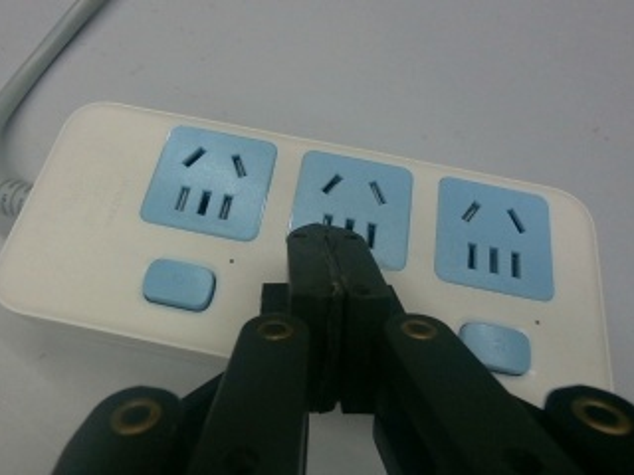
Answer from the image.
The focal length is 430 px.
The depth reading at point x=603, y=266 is 165 millimeters.
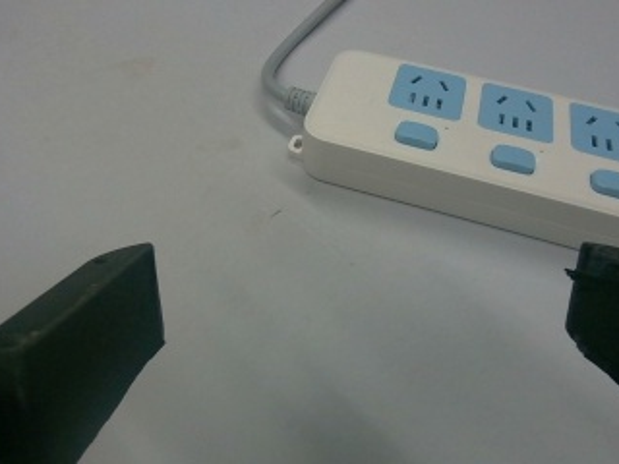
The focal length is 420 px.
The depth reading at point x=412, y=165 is 177 millimeters.
